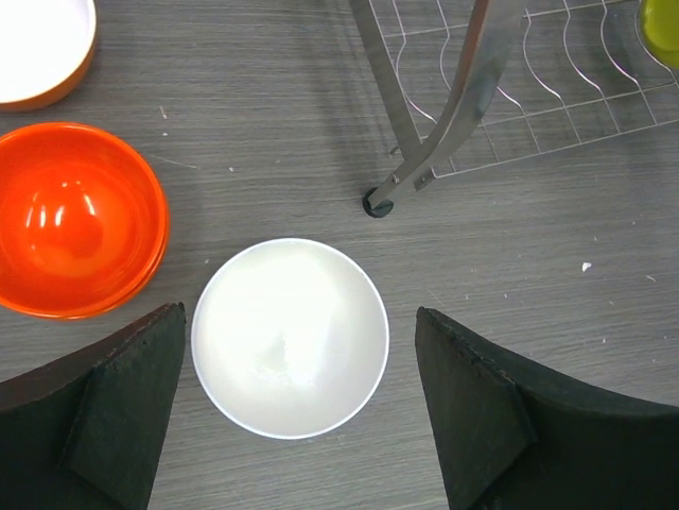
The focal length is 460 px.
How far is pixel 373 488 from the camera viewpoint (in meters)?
0.327

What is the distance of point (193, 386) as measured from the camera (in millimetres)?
309

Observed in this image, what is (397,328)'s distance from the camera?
0.353 m

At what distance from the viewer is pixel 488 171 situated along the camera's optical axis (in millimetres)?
399

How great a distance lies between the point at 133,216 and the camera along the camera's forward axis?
0.914 feet

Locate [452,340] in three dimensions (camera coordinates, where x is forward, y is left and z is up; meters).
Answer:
(0.111, -0.027, -0.020)

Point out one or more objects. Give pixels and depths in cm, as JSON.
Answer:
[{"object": "white bowl", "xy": [290, 337], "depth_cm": 31.4}, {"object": "orange bowl", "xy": [58, 218], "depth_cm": 26.6}]

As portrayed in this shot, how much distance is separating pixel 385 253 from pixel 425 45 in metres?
0.191

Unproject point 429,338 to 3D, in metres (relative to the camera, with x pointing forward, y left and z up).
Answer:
(0.131, -0.025, -0.023)

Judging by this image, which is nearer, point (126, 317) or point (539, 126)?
point (126, 317)

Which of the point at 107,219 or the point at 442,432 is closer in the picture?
the point at 442,432

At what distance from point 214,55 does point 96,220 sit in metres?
0.167

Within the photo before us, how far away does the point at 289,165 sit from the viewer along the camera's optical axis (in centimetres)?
35.5

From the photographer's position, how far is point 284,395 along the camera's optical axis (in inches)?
11.29

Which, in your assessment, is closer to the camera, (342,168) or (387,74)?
(387,74)

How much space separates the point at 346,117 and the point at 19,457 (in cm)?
34.8

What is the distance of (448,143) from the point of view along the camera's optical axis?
0.249 metres

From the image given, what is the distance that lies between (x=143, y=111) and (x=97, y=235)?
11.3 centimetres
